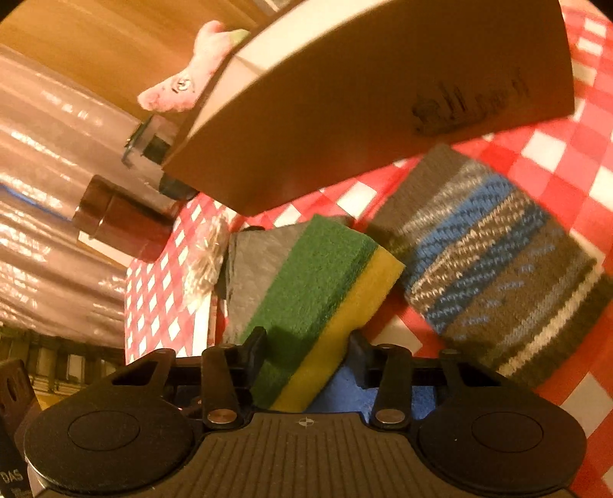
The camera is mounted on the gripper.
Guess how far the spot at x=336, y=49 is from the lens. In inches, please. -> Approximately 4.8 inches.
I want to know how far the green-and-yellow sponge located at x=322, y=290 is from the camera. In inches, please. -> Approximately 5.1 inches.
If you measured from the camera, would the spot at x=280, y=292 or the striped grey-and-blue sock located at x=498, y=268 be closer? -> The striped grey-and-blue sock located at x=498, y=268.
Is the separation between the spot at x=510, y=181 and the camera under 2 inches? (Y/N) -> N.
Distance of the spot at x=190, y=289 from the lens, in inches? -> Approximately 11.5 inches.
